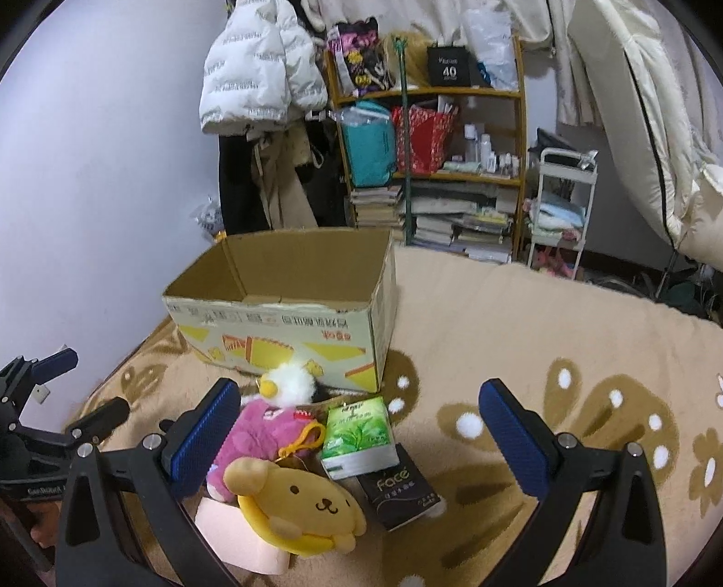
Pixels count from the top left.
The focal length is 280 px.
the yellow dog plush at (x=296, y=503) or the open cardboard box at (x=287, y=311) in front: The yellow dog plush
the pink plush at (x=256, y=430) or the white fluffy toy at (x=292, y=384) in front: The pink plush
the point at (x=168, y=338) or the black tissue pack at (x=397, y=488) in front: The black tissue pack at (x=397, y=488)
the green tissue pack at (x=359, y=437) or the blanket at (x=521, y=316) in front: The green tissue pack
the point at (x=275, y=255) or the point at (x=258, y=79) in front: The point at (x=275, y=255)
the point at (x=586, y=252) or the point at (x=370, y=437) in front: The point at (x=370, y=437)
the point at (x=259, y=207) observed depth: 1.072 metres
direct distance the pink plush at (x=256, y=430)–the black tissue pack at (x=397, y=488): 0.123 metres
